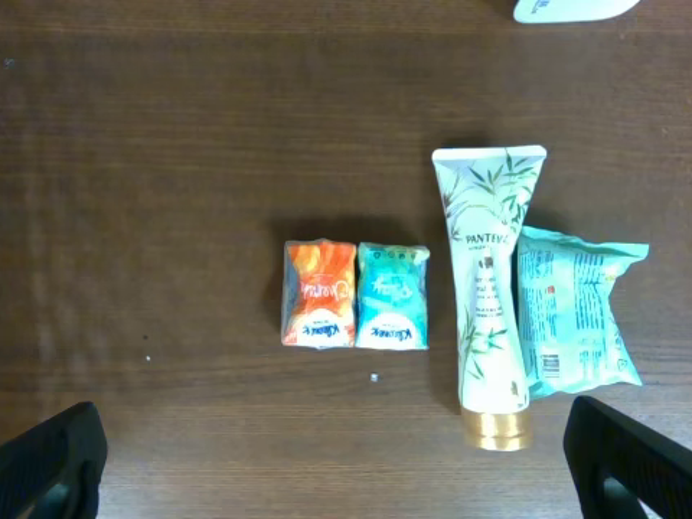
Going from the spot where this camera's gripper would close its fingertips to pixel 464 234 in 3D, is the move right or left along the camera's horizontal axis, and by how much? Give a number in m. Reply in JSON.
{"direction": "right", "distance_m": 0.083}

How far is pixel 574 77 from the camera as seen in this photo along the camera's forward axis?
35.8 centimetres

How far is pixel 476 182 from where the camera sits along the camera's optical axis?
12.68 inches

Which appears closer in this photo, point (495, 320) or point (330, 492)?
point (495, 320)

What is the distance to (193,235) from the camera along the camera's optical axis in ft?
1.150

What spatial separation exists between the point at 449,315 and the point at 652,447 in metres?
0.293

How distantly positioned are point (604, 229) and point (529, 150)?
0.101m

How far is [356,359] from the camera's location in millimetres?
360

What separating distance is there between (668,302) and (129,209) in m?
0.424

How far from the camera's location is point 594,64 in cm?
35.9

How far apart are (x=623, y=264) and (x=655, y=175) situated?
0.098m

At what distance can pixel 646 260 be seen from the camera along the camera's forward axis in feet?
1.206

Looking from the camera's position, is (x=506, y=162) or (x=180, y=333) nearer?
(x=506, y=162)

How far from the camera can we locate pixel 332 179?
0.353m

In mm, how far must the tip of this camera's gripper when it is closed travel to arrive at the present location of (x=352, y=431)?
286

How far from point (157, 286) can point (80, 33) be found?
0.640ft

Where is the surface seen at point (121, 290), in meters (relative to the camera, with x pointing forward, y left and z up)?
(0.350, 0.169, -0.023)

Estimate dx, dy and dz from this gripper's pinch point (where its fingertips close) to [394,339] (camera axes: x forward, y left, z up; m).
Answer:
(0.234, -0.036, -0.022)

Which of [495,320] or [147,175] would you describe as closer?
[495,320]

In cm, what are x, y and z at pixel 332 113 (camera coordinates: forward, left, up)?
(35.1, 1.0, 11.0)

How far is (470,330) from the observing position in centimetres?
31.9

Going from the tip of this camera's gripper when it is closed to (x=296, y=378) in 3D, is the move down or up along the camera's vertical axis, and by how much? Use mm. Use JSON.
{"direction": "down", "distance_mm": 57}

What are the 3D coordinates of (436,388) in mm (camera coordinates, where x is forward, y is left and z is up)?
(364, -70, -100)

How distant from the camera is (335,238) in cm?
35.6
